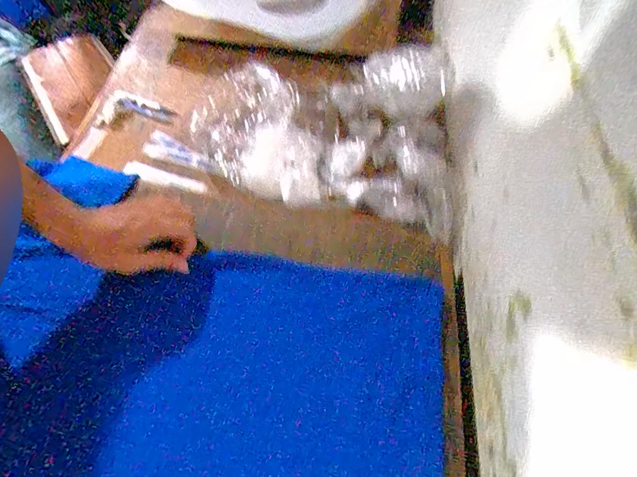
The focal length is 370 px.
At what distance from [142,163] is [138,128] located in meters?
0.080

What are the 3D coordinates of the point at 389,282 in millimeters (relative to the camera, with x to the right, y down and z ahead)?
(83, 52, 443)

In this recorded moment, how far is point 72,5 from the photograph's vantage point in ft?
4.026

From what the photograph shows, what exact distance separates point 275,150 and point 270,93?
10.7cm

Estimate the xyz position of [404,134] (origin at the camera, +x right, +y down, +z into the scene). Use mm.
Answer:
(124, -152, 552)

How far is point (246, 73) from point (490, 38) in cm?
37.9

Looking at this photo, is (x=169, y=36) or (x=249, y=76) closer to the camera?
(x=249, y=76)

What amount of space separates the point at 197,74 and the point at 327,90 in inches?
9.28

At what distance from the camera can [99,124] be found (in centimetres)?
60.8

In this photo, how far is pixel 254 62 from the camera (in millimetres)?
602

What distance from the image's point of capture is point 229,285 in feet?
1.445

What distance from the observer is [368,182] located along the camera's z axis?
1.686ft

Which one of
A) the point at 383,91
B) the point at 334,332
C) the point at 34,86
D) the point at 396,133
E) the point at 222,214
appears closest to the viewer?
the point at 334,332

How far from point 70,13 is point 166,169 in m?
1.110

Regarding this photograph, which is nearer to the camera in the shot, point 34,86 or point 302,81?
point 302,81

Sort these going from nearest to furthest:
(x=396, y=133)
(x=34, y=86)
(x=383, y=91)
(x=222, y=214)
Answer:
(x=222, y=214) < (x=396, y=133) < (x=383, y=91) < (x=34, y=86)

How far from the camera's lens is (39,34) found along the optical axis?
121.9 cm

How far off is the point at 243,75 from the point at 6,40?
1.126 m

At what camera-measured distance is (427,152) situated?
51.0 centimetres

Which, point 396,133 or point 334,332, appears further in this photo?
point 396,133

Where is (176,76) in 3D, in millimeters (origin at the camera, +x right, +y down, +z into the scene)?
(-256, -293, 660)

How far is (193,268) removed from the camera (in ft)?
1.413

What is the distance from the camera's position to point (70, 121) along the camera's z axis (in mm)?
958
